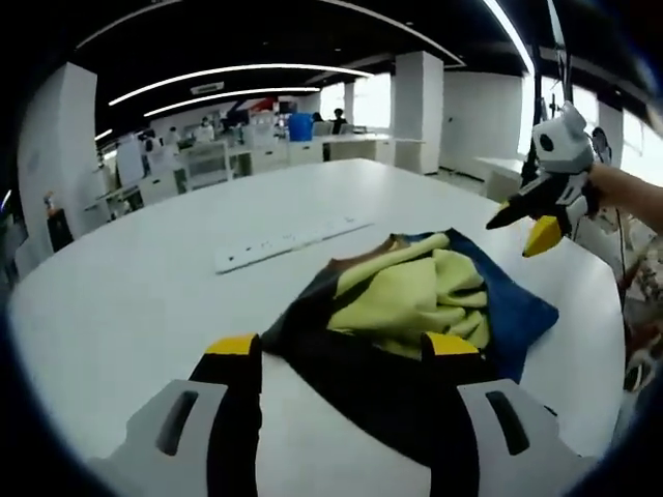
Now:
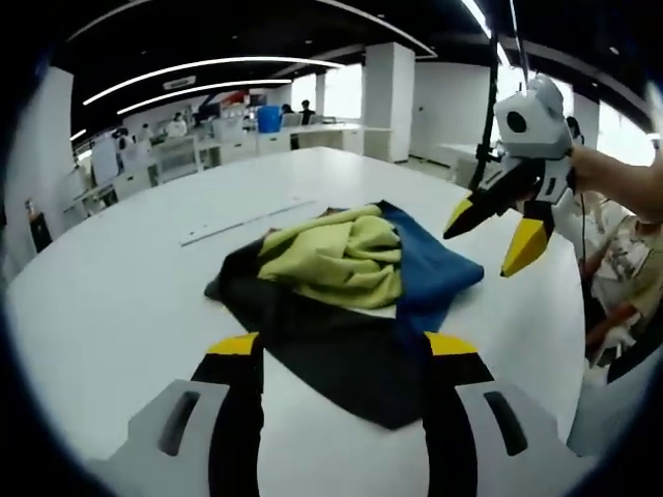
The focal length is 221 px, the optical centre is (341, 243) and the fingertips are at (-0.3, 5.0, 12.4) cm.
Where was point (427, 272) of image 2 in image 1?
[510, 317]
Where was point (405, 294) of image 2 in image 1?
[494, 343]
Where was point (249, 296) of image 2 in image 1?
[322, 355]
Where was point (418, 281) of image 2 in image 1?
[503, 327]
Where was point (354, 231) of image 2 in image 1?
[439, 272]
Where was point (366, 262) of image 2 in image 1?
[458, 311]
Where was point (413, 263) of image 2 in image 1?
[498, 307]
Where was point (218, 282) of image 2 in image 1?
[279, 332]
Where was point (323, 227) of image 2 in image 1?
[401, 265]
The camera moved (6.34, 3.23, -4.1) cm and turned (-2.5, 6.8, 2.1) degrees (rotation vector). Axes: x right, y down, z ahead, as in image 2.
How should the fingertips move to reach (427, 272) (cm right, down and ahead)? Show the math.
Same point in image 1: (510, 317)
Lens distortion: too large to triangulate
Depth ~ 23.8 cm
Right of the camera ~ 9.9 cm
Down from the camera ~ 3.3 cm
Offset = (right, down, depth) - fingertips = (9.9, 3.3, 23.8) - (-0.3, 5.0, 12.4) = (10.2, -1.7, 11.4) cm
Between the fingers? no
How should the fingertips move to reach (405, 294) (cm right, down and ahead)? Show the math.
Same point in image 1: (494, 343)
Lens distortion: too large to triangulate
Depth ~ 20.8 cm
Right of the camera ~ 6.4 cm
Down from the camera ~ 5.0 cm
Offset = (right, down, depth) - fingertips = (6.4, 5.0, 20.8) - (-0.3, 5.0, 12.4) = (6.7, 0.0, 8.4) cm
Between the fingers? no
